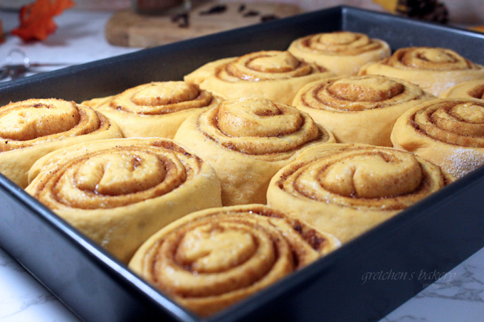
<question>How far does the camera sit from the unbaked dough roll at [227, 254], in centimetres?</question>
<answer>Roughly 29.2 cm</answer>
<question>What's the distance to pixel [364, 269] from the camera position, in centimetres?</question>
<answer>Roughly 29.3 cm</answer>
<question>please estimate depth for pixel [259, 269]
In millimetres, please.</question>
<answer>Roughly 291 mm</answer>
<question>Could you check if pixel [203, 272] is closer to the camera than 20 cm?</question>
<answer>No</answer>
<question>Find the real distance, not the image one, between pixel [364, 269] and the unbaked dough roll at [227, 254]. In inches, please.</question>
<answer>Roughly 2.1 in</answer>
